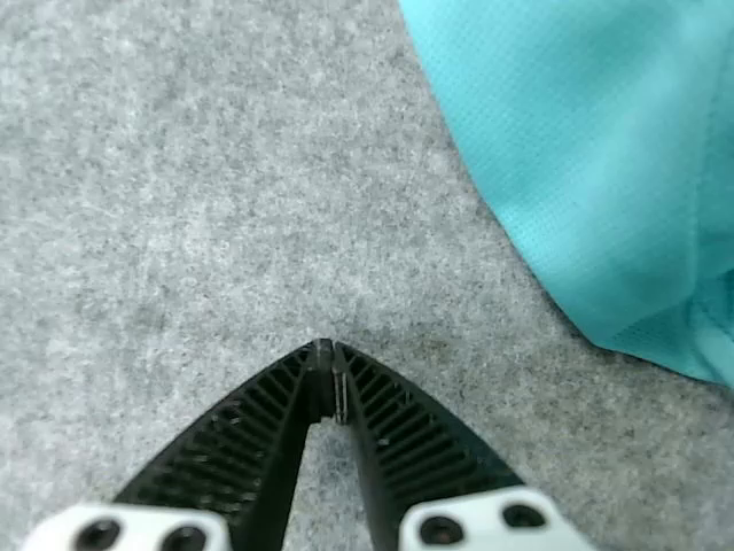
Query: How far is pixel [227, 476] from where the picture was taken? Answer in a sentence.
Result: Pixel [227, 476] appears at a camera distance of 8.3 cm.
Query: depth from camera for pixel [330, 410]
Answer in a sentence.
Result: In this image, the depth of pixel [330, 410] is roughly 11.4 cm.
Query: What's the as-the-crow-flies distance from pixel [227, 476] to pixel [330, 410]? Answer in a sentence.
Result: Going straight from pixel [227, 476] to pixel [330, 410] covers 3.4 cm.
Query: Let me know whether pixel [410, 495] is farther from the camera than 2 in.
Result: yes
